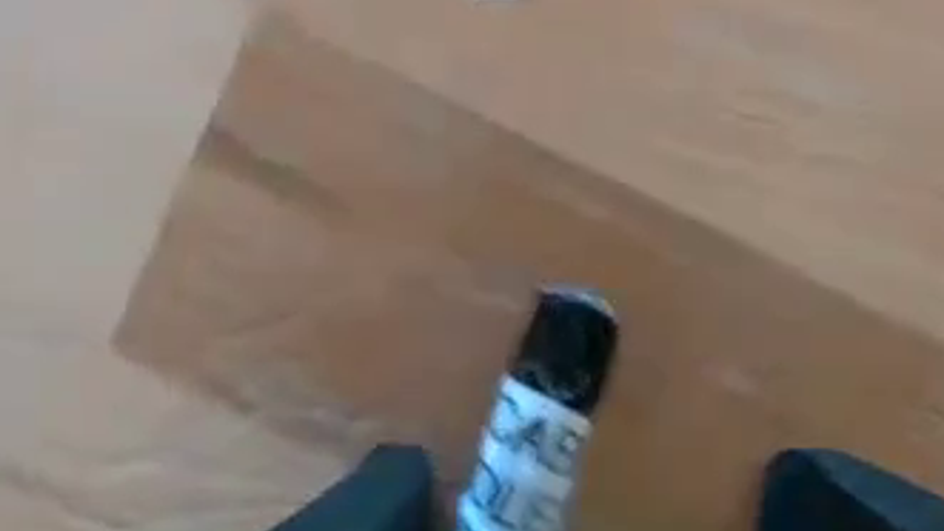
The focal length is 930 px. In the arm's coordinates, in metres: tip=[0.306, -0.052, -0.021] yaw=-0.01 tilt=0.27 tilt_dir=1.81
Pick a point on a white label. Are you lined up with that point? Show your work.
White label: pixel (514, 503)
Going straight down, the gripper lands at: (628, 481)
Offset right in the image ≈ -0.013 m
Offset up in the image ≈ 0.000 m
Image right, in the arm's axes = (cos(yaw), sin(yaw)) = (cos(-0.01), sin(-0.01)) = (1.000, -0.010)
Image up, in the arm's axes = (-sin(yaw), cos(yaw)) = (0.010, 1.000)
Move = offset right × image right + offset up × image up = -0.013 × (1.000, -0.010) + 0.000 × (0.010, 1.000) = (-0.013, 0.000) m
Goal = tip + move = (0.306, -0.052) + (-0.013, 0.000) = (0.293, -0.052) m
Length of the move = √((-0.013)² + 0.000²) = 0.013 m
Lined up (within 0.02 m)? 0.013 < 0.02, so yes
